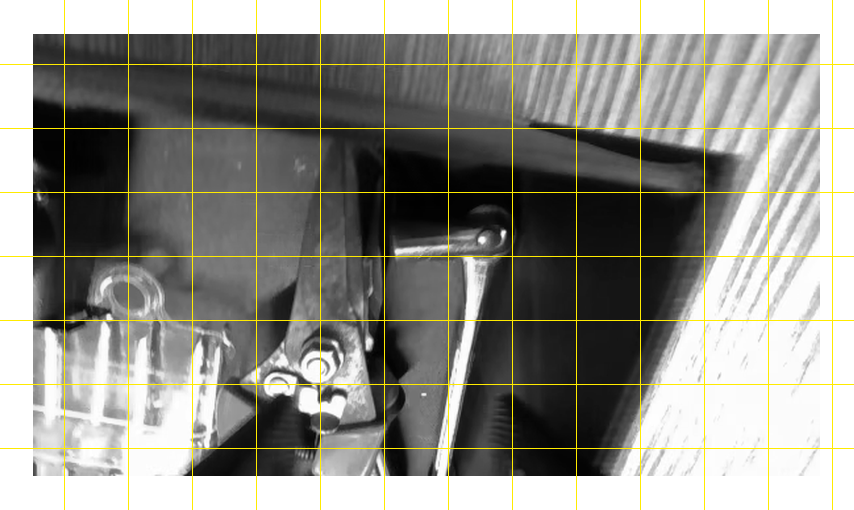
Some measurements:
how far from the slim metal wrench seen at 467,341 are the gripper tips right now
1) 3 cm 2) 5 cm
2
